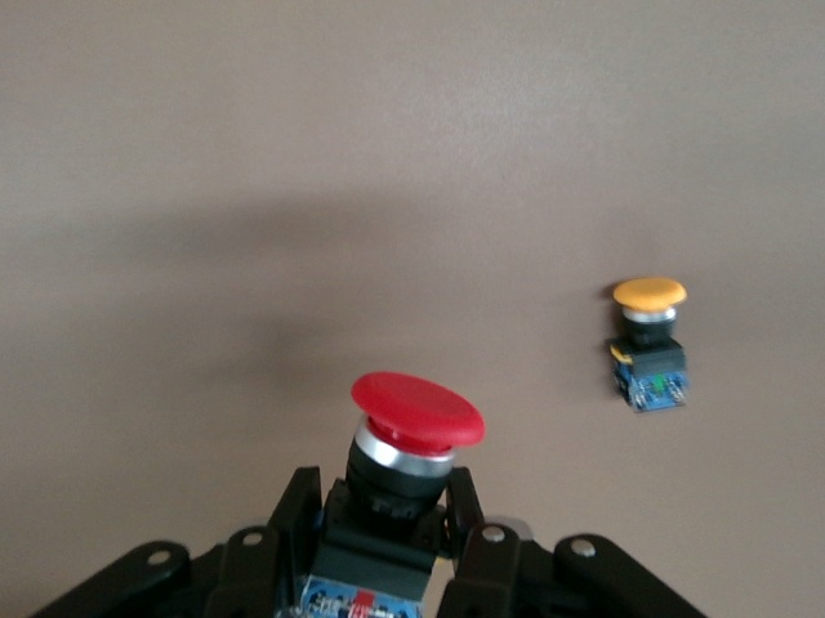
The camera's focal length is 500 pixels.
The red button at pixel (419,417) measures 4 cm across.
